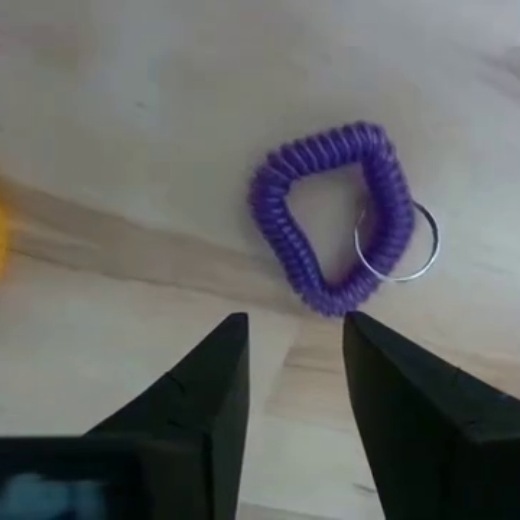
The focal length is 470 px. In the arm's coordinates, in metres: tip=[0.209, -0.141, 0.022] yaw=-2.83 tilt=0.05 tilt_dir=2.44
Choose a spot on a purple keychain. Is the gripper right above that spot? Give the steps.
Purple keychain: pixel (338, 217)
Going straight down, the gripper lands at: (293, 278)
Error right in the picture ≈ 0.013 m
Error up in the picture ≈ 0.017 m
Picture right, in the arm's axes = (cos(yaw), sin(yaw)) = (cos(-2.83), sin(-2.83)) = (-0.952, -0.307)
Picture up, in the arm's axes = (-sin(yaw), cos(yaw)) = (0.307, -0.952)
Move = error right * picture right + error up * picture up = 0.013 * (-0.952, -0.307) + 0.017 * (0.307, -0.952) = (-0.007, -0.020) m
Goal = tip + move = (0.209, -0.141) + (-0.007, -0.020) = (0.202, -0.161) m
Length of the move = sqrt((-0.007)^2 + (-0.020)^2) = 0.021 m
Lined up (within 0.02 m)? 0.021 >= 0.02, so no
